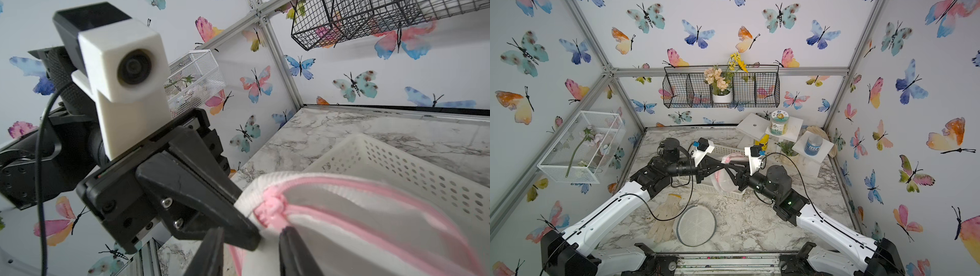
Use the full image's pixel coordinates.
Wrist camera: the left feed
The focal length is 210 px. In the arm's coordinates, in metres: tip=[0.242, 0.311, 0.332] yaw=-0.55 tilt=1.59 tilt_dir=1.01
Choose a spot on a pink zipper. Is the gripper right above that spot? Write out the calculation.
Pink zipper: pixel (271, 205)
Going straight down, the gripper lands at: (265, 265)
Gap right in the picture ≈ 0.015 m
Gap up in the picture ≈ 0.010 m
Picture right, in the arm's axes = (cos(yaw), sin(yaw)) = (cos(-0.55), sin(-0.55)) = (0.853, -0.523)
Picture up, in the arm's axes = (-sin(yaw), cos(yaw)) = (0.523, 0.853)
Move = gap right × picture right + gap up × picture up = 0.015 × (0.853, -0.523) + 0.010 × (0.523, 0.853) = (0.018, 0.001) m
New position = tip + move = (0.242, 0.311) + (0.018, 0.001) = (0.260, 0.312) m
Distance to move = √(0.018² + 0.001²) = 0.018 m
Lined up (within 0.02 m)? 0.018 < 0.02, so yes
